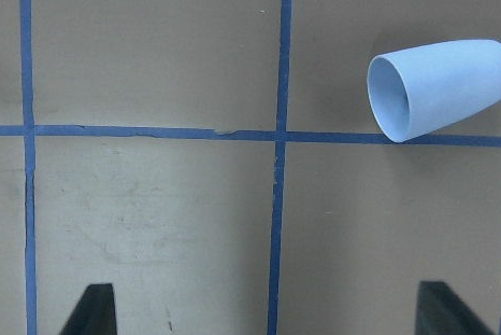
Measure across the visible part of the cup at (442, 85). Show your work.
Physical size ~ 6.8 cm
Edges: (429, 45), (454, 122)
Size in pixels = sqrt((454 - 429)**2 + (122 - 45)**2) = 81 px
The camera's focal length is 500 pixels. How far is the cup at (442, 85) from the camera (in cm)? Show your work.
Distance = focal length * physical size / size in pixels = 500 * 6.8 / 81 = 42.0 cm
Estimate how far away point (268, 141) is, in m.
0.484
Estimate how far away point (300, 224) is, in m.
0.495
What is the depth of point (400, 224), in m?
0.499
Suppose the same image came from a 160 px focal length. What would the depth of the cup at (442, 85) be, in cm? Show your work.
Distance = focal length * physical size / size in pixels = 160 * 6.8 / 81 = 13.4 cm
